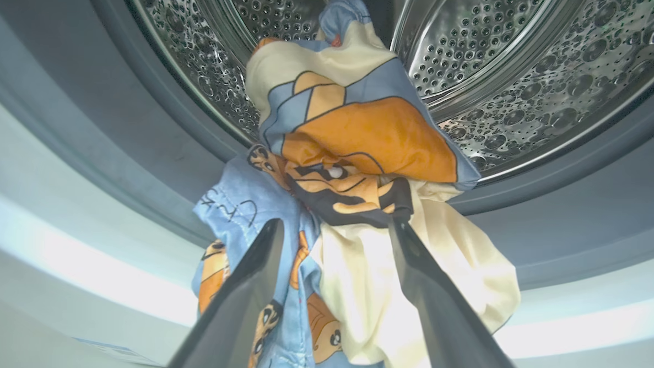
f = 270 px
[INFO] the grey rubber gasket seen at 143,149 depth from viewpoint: 5 inches
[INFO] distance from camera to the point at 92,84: 4 inches
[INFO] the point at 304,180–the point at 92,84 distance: 4 inches
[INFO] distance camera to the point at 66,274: 6 inches
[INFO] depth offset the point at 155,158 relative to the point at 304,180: -1 inch
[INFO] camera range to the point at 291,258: 5 inches
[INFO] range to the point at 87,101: 4 inches
